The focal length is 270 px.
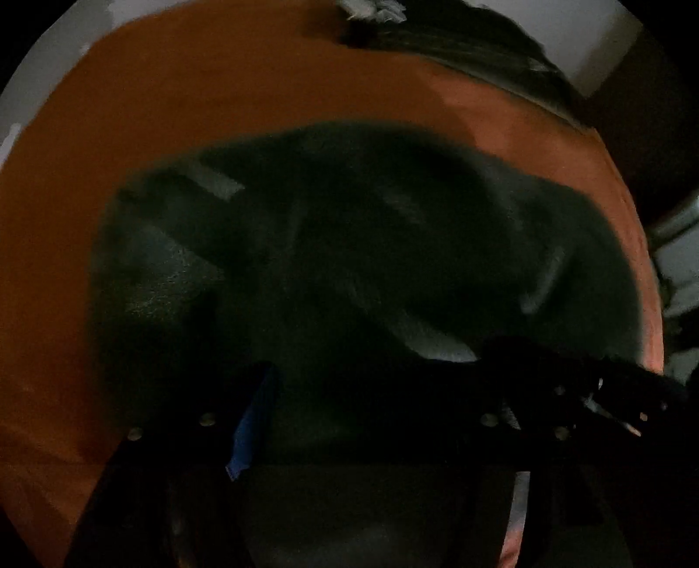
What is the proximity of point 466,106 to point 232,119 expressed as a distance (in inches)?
10.10

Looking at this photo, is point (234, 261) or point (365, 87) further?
point (365, 87)

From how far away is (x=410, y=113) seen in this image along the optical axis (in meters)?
0.21

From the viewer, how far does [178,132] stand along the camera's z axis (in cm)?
17.8

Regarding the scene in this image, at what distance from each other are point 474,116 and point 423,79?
0.08m

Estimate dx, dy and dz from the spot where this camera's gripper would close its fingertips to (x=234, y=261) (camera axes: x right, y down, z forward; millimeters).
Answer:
(-64, -54, 11)

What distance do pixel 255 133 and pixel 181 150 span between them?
2.64 inches

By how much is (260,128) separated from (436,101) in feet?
0.63

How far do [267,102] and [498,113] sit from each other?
0.28 meters

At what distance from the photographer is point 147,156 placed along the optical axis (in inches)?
6.57

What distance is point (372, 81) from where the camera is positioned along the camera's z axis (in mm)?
228

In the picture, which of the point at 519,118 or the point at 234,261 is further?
the point at 519,118

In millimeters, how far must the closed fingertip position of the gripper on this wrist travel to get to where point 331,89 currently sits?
256

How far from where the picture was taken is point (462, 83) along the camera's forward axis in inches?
10.13

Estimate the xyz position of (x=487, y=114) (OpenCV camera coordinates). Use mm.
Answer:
(170, -219, 240)

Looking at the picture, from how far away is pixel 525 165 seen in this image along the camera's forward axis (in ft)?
0.72

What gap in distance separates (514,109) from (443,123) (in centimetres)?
17.1

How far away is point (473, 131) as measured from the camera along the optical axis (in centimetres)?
22.3

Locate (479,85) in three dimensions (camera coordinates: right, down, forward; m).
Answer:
(0.189, -0.299, 0.263)

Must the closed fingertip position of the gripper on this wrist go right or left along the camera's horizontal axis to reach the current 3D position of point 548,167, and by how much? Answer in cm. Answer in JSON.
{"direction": "right", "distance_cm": 23.7}

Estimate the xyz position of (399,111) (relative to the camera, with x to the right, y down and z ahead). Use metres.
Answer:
(0.050, -0.178, 0.215)

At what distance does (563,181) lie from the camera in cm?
22.6

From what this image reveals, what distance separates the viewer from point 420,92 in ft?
0.76
